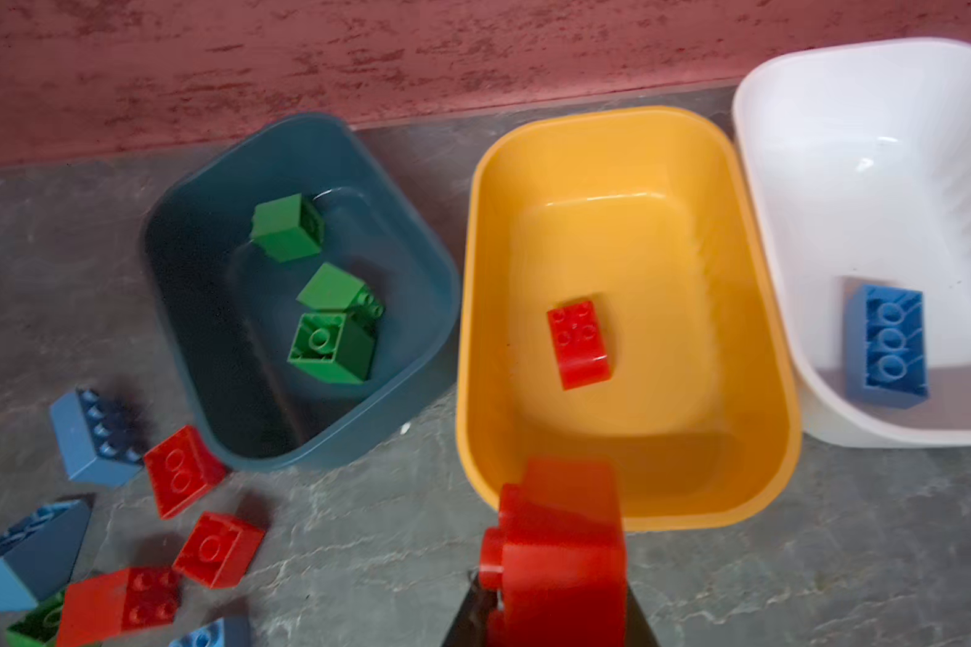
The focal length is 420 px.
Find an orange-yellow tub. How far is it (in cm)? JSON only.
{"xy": [611, 212], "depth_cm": 32.0}
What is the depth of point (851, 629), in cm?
21.2
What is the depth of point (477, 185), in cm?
26.7
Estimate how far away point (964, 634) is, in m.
0.20
